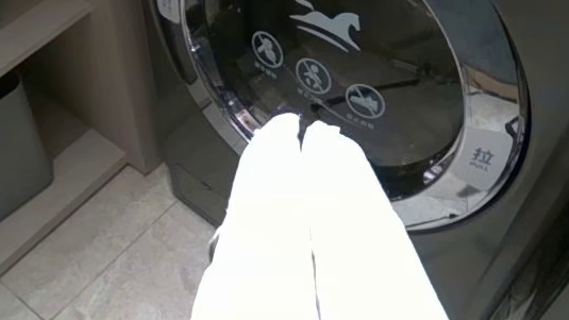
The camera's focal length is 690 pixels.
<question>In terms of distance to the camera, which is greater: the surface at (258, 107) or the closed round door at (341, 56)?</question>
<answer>The surface at (258, 107).</answer>
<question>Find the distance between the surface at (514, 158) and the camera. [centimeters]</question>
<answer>79.7 centimeters.</answer>
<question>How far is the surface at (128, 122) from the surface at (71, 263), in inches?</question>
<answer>11.9 inches.</answer>
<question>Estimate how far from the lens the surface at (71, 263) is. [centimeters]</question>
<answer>135.8 centimeters.</answer>
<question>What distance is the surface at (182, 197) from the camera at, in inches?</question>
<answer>55.7 inches.</answer>
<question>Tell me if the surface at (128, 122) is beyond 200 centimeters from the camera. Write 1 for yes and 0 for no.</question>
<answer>0</answer>
